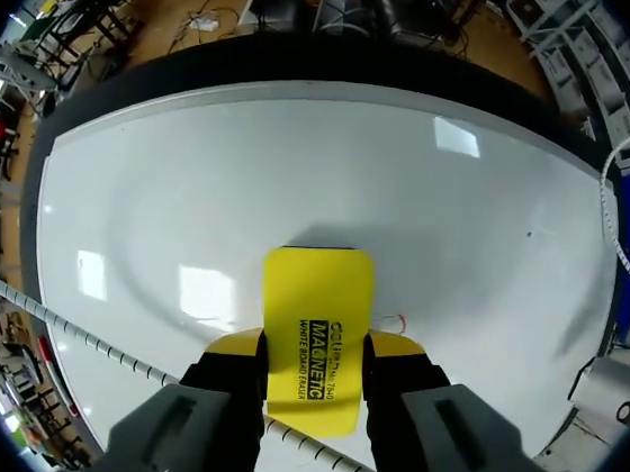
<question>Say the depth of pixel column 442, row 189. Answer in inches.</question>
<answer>It's about 5.3in away.</answer>
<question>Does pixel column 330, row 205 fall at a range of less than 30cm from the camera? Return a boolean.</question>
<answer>True</answer>
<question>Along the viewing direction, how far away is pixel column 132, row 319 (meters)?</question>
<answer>0.134m from the camera.</answer>
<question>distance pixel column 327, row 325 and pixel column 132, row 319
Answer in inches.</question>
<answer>Estimated: 6.0in.</answer>
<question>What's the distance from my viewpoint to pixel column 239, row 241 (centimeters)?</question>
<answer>Pixel column 239, row 241 sits about 13.5cm away.</answer>
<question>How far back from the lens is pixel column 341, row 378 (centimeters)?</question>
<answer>Estimated at 9.3cm.</answer>
